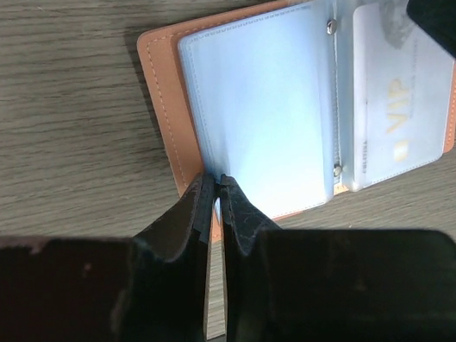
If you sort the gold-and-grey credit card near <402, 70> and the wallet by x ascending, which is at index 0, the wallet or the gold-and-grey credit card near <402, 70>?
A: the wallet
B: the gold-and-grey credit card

A

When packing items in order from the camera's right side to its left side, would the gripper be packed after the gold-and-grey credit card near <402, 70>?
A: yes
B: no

A

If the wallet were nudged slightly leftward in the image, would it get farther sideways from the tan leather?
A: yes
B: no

B

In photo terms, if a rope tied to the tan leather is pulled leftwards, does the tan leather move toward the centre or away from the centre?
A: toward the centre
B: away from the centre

B

